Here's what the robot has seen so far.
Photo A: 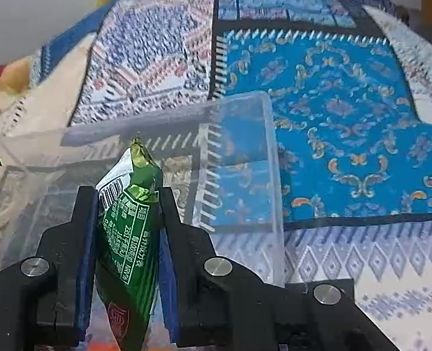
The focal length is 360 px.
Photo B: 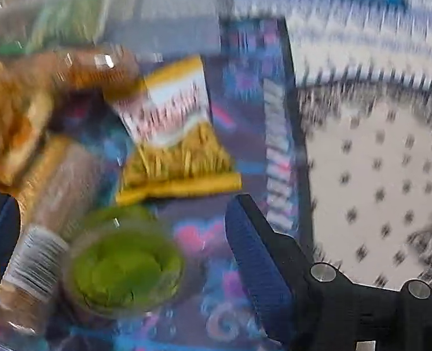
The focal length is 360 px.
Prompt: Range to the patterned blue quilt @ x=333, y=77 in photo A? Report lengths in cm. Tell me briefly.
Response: Maybe 37.4 cm.

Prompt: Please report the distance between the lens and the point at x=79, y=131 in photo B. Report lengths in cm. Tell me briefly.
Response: I'd estimate 22.6 cm.

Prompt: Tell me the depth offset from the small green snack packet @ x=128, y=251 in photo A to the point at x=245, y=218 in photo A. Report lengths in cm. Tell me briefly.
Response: Approximately 17.6 cm.

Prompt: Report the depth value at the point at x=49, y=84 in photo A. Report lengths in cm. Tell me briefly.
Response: About 43.9 cm.

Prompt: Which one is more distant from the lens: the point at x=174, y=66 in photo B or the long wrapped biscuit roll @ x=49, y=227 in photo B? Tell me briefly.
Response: The point at x=174, y=66 in photo B is more distant.

